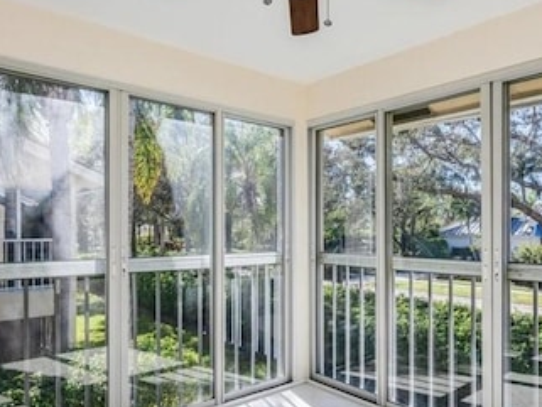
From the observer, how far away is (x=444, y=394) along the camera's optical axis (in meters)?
2.79

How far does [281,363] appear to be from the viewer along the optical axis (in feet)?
12.0

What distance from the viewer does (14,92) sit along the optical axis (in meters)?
2.68

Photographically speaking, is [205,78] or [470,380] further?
[205,78]

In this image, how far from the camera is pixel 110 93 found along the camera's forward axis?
2.95m

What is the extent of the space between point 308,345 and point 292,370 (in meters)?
0.23

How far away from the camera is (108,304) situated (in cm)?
287

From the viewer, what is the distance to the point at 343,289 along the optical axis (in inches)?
140

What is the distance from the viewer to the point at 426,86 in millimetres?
2873

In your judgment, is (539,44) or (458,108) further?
(458,108)

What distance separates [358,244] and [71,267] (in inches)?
73.7

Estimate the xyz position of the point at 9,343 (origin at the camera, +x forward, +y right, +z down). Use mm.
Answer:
(2628, -1370, 756)

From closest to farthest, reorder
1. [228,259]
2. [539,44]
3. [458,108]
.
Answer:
[539,44]
[458,108]
[228,259]

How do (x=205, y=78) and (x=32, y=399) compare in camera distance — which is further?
(x=205, y=78)

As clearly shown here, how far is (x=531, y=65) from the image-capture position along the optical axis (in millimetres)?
2351

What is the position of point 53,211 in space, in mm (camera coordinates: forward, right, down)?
(2749, -1176, 60)

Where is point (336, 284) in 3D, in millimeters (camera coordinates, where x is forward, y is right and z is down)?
(3598, 527, 639)

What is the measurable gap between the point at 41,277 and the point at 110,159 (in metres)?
0.76

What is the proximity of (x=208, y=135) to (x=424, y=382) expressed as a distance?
221 cm

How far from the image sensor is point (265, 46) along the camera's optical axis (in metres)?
3.03

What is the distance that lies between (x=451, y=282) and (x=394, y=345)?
25.5 inches

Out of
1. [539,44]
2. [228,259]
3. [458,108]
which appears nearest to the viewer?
[539,44]

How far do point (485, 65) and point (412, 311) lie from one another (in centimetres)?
160
